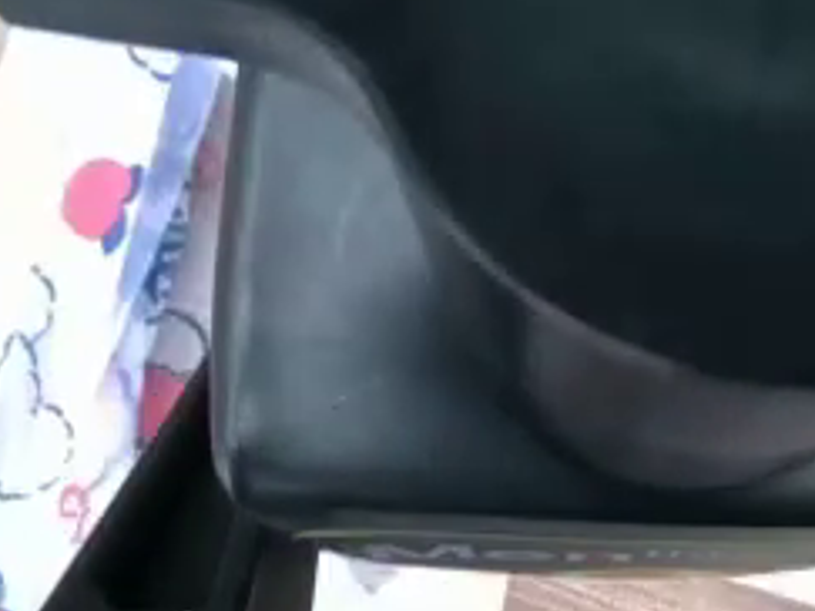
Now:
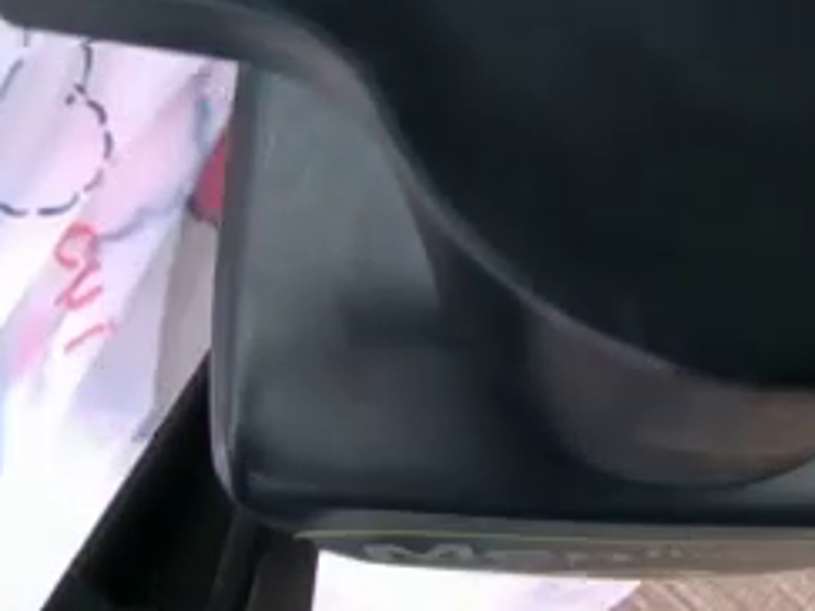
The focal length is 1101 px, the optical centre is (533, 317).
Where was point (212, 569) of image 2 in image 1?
on the gripper
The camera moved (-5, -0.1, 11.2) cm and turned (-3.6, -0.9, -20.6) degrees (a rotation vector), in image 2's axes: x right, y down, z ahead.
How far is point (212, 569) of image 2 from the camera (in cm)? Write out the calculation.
In image 1: it moves with the camera, so can't triangulate
Depth by eye ≈ 8.7 cm
